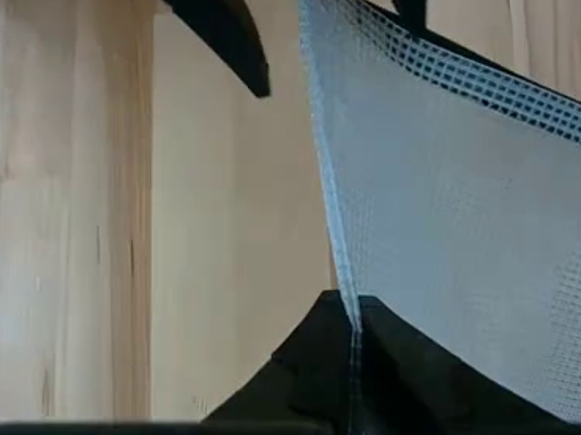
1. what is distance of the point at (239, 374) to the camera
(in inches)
I'd estimate 9.7 inches.
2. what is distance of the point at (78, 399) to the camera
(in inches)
I'd estimate 10.3 inches.
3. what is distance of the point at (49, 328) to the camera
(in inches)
I'd estimate 10.6 inches.
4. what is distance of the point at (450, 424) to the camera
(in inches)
I'd estimate 2.2 inches.
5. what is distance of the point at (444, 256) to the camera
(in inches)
I'd estimate 8.2 inches.
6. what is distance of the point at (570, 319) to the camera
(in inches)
I'd estimate 8.4 inches.
